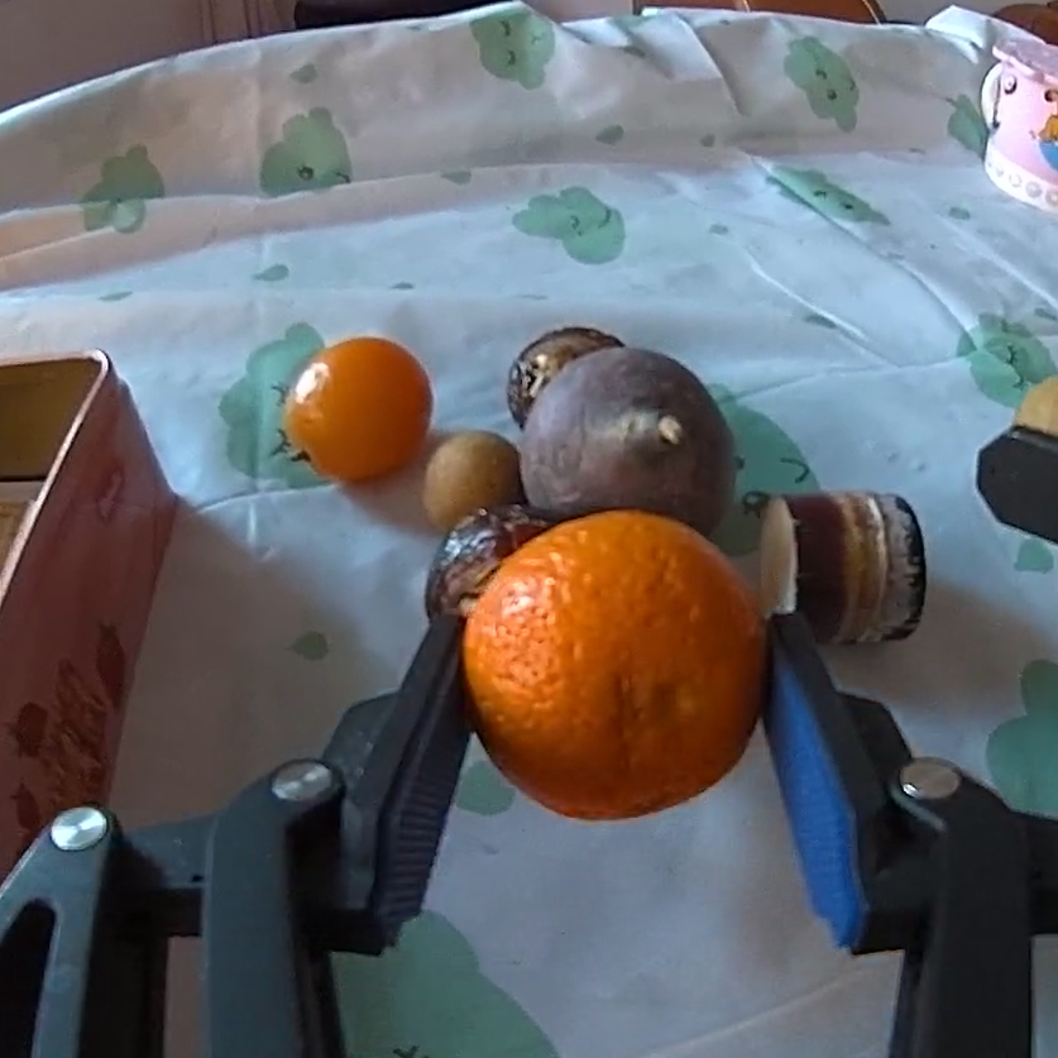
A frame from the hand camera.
The small orange fruit at [613, 644] narrower than 0.027 meters?
A) No
B) Yes
Answer: A
Select farther or closer: relative to the camera, which way must the small orange fruit at [613, 644] move to reach the purple-brown fruit at [627, 432]?
A) closer
B) farther
Answer: B
On the screen, to get to the small orange fruit at [613, 644], which vertical direction does the purple-brown fruit at [627, 432] need to take?
A) down
B) up
Answer: A
